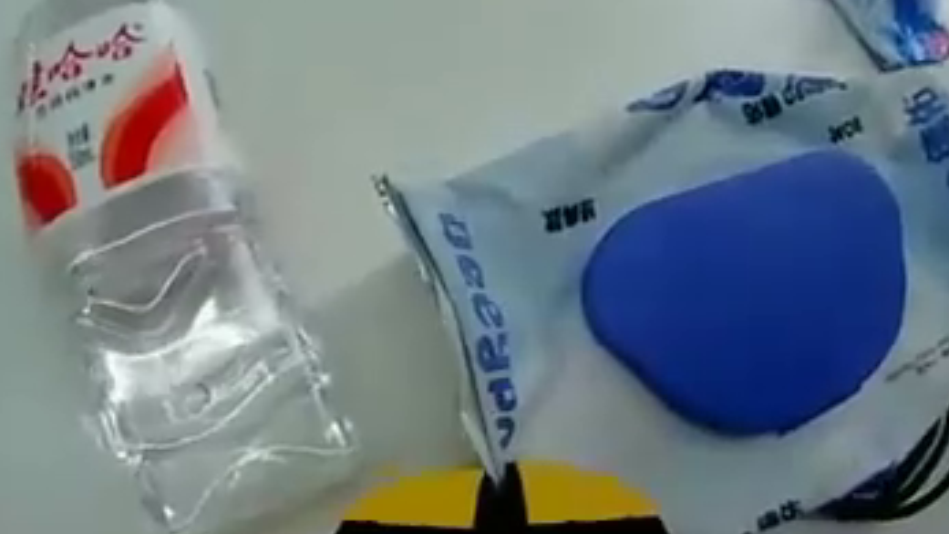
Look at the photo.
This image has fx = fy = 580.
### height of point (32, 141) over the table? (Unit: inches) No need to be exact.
It's 2 in up.

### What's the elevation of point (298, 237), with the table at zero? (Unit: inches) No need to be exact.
It's 0 in up.

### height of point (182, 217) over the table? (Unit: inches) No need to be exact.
It's 2 in up.

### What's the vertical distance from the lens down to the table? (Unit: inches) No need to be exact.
It's 6 in up.

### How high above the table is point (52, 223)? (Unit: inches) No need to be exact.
It's 2 in up.

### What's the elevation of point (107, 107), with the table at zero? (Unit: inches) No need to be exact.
It's 2 in up.

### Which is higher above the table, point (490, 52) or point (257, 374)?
Point (257, 374) is higher.

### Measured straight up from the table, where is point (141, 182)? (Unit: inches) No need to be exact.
It's 2 in up.

